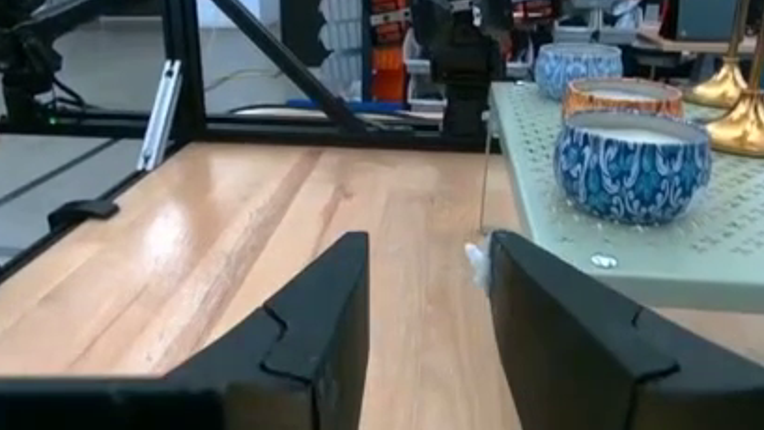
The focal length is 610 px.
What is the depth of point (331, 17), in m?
2.920
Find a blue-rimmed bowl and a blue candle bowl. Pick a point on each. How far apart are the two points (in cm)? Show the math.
Blue-rimmed bowl: pixel (632, 156), depth ≈ 23.4 cm
Blue candle bowl: pixel (570, 62), depth ≈ 43.4 cm
Difference in the image plane ≈ 7.9 cm
Depth difference = 43.4 - 23.4 = 20.0 cm
Straight-line distance = sqrt(difference in the image plane^2 + depth difference^2) = sqrt(7.9^2 + 20.0^2) = 21.5 cm
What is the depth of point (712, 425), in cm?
4.7
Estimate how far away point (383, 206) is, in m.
0.606
